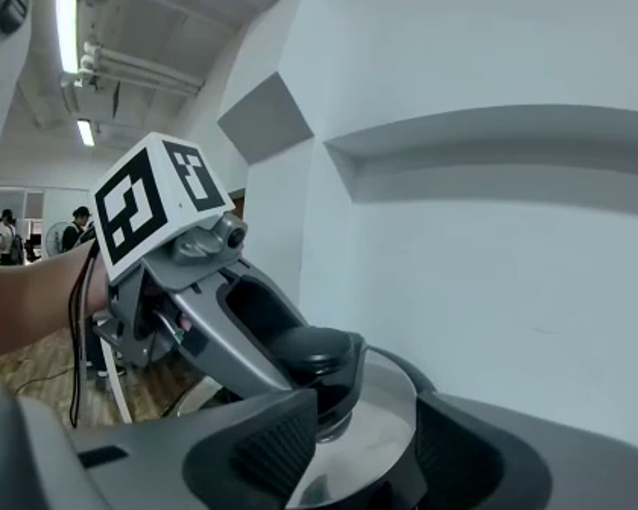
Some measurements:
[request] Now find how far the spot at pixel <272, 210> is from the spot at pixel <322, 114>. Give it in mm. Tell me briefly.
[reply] Somewhere around 324 mm.
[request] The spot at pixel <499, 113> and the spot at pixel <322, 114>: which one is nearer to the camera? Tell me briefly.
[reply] The spot at pixel <499, 113>.
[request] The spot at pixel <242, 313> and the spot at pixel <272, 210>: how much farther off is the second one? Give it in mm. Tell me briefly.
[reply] 547 mm more distance.
